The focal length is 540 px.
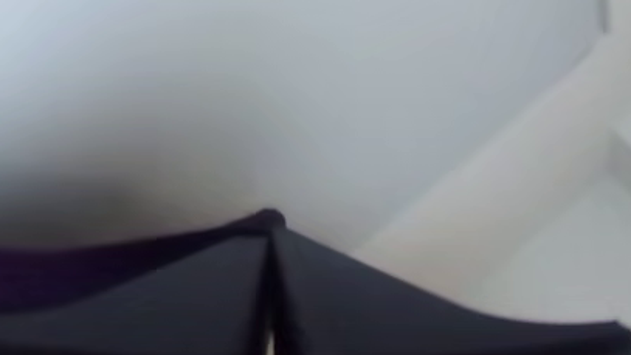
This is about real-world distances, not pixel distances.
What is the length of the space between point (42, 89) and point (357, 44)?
0.495m

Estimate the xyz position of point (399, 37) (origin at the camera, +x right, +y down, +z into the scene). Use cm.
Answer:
(14.7, -23.7, 89.2)

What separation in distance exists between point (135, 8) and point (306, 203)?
1.882 feet

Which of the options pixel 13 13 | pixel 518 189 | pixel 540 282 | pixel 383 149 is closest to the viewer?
pixel 13 13

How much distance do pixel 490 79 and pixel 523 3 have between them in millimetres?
184

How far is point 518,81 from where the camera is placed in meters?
1.163

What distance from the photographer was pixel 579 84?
1325mm

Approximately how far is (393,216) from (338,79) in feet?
1.635

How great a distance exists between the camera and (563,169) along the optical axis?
5.438 feet

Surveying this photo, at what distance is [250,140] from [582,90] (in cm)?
99.2

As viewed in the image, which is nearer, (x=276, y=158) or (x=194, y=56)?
(x=194, y=56)

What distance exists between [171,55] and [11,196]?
343 mm

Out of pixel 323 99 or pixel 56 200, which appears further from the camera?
pixel 323 99

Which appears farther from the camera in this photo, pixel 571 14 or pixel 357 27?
pixel 571 14

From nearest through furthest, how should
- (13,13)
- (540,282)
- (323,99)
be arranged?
(13,13) → (323,99) → (540,282)

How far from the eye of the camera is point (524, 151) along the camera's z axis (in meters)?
1.406

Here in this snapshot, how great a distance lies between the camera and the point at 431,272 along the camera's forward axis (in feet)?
5.457

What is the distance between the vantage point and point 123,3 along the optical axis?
0.618 meters

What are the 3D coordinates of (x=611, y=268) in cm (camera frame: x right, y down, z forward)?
(114.9, 38.7, 183.7)

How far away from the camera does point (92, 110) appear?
0.708 metres

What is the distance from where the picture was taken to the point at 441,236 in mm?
1500

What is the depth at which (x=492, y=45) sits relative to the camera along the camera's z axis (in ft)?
3.372

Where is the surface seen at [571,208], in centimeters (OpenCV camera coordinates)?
(101.9, 14.9, 196.5)
